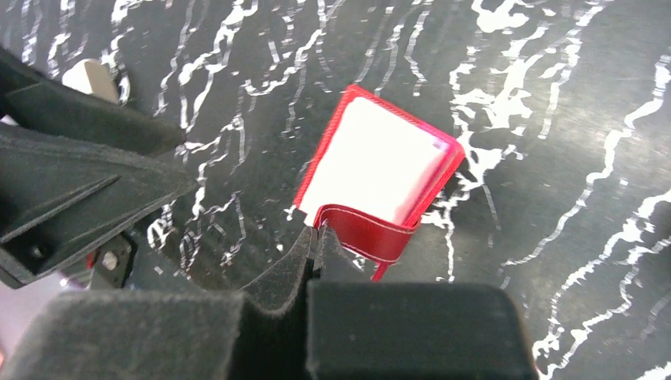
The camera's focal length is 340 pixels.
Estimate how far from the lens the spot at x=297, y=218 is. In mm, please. roughly 283 mm
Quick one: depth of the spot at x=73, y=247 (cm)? roughly 15.7 cm
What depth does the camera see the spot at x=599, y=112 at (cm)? roughly 18.8 cm
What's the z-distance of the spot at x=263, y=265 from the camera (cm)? roughly 30.6 cm
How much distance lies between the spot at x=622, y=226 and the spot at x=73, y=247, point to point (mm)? roughly 286 mm
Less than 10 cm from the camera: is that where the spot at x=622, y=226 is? no
